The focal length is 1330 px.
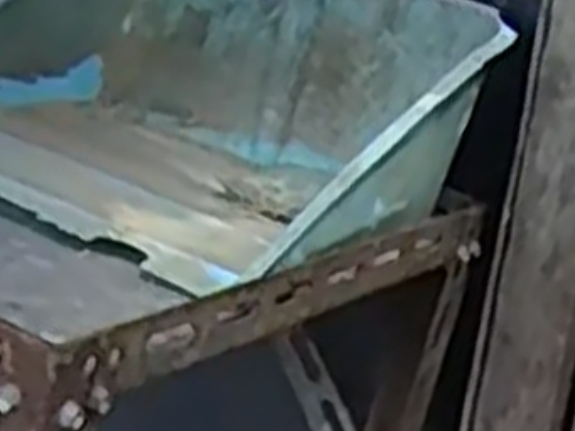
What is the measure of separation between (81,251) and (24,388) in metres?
0.174

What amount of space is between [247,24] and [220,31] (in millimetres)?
22

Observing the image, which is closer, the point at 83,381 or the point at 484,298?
the point at 83,381

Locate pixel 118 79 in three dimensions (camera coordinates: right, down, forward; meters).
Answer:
(-0.119, -0.095, 0.937)

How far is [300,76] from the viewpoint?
2.845 feet

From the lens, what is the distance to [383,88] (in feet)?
2.751

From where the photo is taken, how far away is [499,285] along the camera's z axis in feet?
2.616

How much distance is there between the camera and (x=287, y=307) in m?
0.628

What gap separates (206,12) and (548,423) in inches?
13.75

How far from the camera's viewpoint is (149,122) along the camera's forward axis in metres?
0.921

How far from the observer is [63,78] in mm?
903

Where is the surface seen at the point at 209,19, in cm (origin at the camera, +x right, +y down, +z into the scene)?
(-5.2, -13.2, 90.0)

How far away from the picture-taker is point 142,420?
3.381ft

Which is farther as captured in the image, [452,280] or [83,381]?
[452,280]

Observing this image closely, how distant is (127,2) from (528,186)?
321 mm

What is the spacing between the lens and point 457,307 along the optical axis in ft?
2.688

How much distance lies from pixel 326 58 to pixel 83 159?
16.7 cm

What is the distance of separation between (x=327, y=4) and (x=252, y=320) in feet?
1.038

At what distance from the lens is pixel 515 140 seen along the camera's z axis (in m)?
0.780

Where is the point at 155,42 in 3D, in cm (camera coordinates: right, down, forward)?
(-9.2, -12.0, 93.2)
